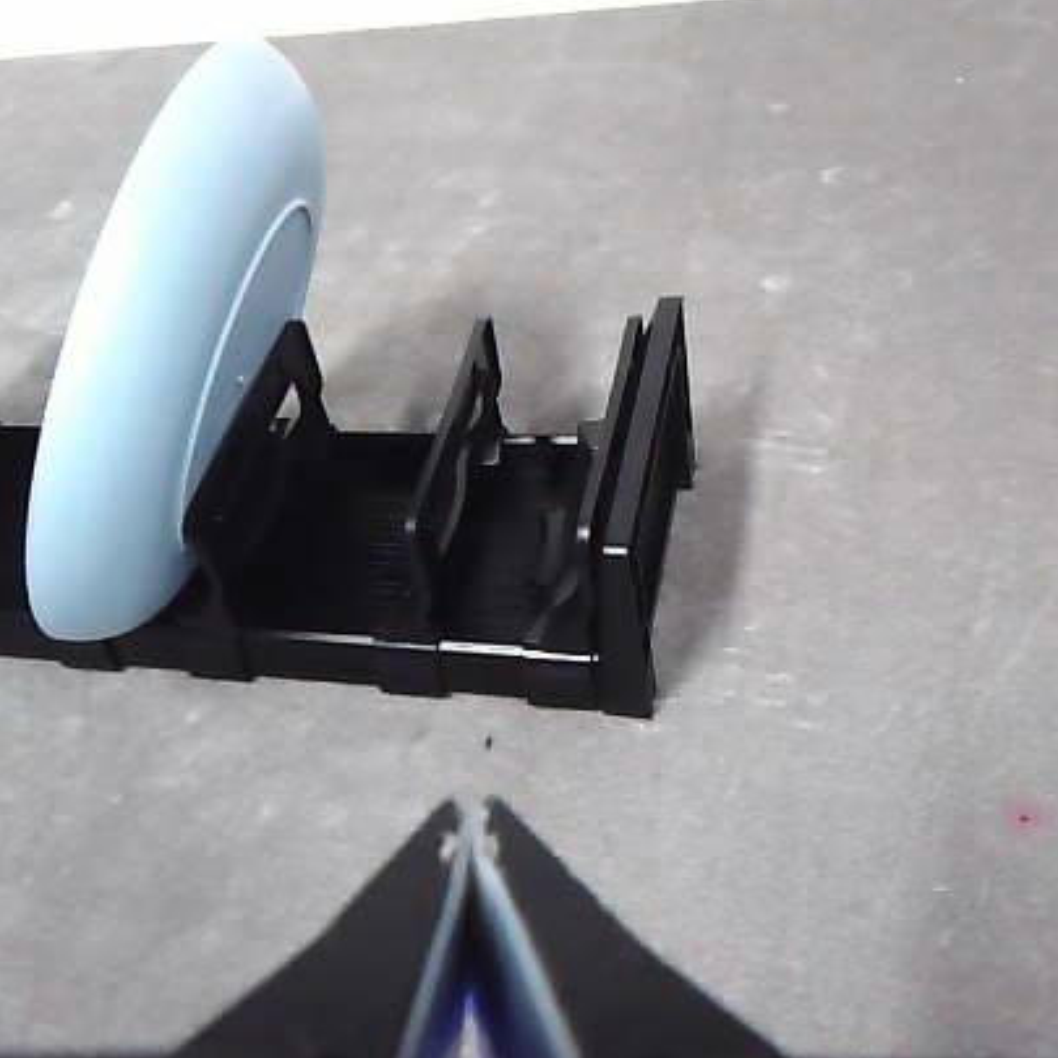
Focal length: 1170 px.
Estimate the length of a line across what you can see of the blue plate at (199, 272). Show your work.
Actual size ≈ 18.3 cm
Edges: (51, 632), (287, 63)
Size in pixels = √((287 - 51)² + (632 - 63)²) = 616 px
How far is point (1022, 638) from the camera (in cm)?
37.1
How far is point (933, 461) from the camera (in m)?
0.427
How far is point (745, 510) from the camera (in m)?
0.431
